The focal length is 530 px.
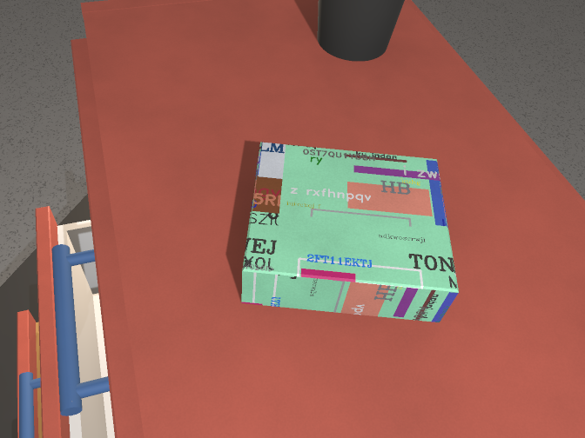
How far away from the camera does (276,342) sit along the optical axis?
0.214 meters

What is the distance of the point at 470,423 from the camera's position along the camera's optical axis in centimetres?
20.0

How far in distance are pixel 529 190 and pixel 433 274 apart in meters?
0.106

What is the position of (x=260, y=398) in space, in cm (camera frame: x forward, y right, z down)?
(19.9, -1.2, 6.8)

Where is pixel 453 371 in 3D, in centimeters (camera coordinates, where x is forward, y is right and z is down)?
(21.3, 6.5, 6.1)

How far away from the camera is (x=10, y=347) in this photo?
2.332 ft

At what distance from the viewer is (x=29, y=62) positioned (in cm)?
207.3

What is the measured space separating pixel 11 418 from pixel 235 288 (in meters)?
0.583

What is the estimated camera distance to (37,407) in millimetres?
539

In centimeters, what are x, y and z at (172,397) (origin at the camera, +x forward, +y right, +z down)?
(19.6, -4.5, 6.7)

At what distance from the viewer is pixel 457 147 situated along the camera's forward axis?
11.72 inches

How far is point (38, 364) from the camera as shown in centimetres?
56.7

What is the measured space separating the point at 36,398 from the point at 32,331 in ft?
0.249

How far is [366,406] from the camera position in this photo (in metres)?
0.201

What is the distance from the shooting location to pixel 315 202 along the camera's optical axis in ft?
0.747

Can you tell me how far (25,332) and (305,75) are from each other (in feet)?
1.418

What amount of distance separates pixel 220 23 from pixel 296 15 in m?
0.055

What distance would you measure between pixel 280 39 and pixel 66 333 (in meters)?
0.228
